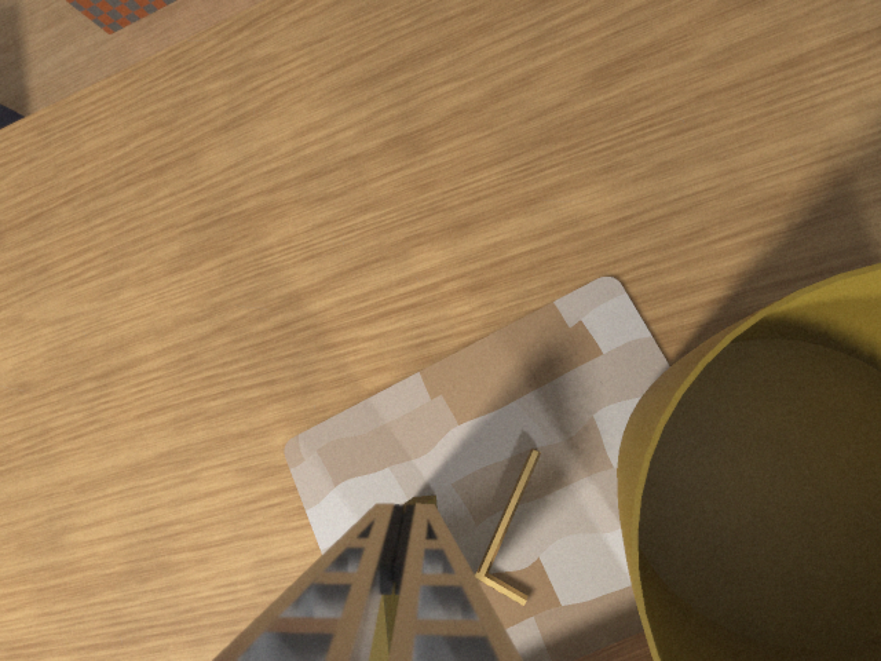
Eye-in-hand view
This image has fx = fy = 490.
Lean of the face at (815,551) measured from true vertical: 90°
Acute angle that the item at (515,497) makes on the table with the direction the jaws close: 66°
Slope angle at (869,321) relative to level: 85°
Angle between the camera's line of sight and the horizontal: 74°
